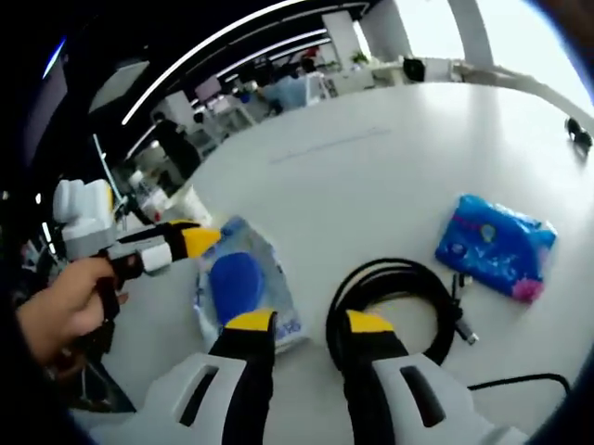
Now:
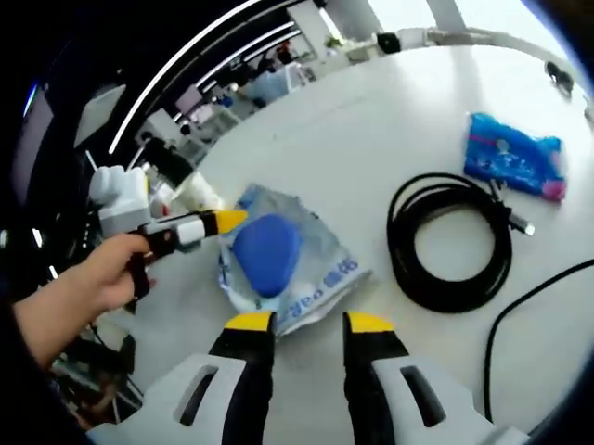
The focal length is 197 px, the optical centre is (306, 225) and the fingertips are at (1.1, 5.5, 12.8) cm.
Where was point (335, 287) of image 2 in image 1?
[279, 341]
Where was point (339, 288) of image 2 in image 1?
[281, 343]
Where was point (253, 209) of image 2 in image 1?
[232, 242]
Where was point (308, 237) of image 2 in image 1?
[269, 288]
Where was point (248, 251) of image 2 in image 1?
[219, 282]
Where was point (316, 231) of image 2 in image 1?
[276, 284]
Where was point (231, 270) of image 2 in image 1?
[205, 294]
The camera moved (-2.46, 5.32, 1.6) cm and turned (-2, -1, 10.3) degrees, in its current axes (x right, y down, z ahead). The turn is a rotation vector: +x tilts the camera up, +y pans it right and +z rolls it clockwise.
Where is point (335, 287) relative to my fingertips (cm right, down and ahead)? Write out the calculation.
Same point in image 1: (279, 341)
Lens distortion: too large to triangulate
Estimated depth ~ 13.3 cm
Right of the camera ~ 2.1 cm
Down from the camera ~ 4.4 cm
Offset = (right, down, depth) - fingertips = (2.1, 4.4, 13.3) - (1.1, 5.5, 12.8) = (1.0, -1.1, 0.5) cm
Between the fingers? maybe
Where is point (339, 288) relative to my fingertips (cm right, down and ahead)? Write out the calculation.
Same point in image 1: (281, 343)
Lens distortion: too large to triangulate
Estimated depth ~ 13.1 cm
Right of the camera ~ 2.3 cm
Down from the camera ~ 4.4 cm
Offset = (right, down, depth) - fingertips = (2.3, 4.4, 13.1) - (1.1, 5.5, 12.8) = (1.2, -1.1, 0.3) cm
Between the fingers? maybe
